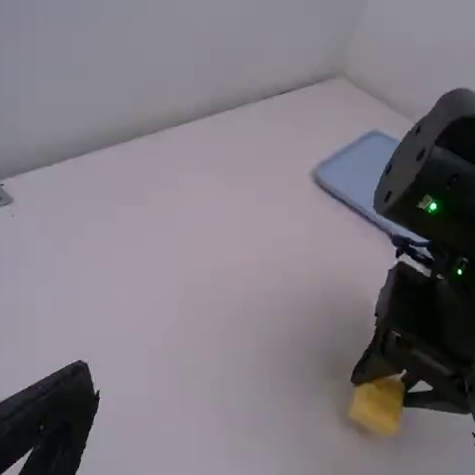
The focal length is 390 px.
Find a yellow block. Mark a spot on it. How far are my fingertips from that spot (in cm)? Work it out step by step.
Where the fingertips would meet: at (283, 381), depth ≈ 9.5 cm
Yellow block: at (377, 400), depth ≈ 29.8 cm
Forward = object depth − fingertip depth = 29.8 − 9.5 = 20.3 cm
Right of the fingertips ≈ 7.4 cm
Down from the fingertips ≈ 8.9 cm
Straight-line distance = √(forward² + right² + down²) = √(20.3² + 7.4² + 8.9²) = 23.4 cm
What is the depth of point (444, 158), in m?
0.168
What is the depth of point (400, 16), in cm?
80.1
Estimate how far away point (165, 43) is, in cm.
45.5
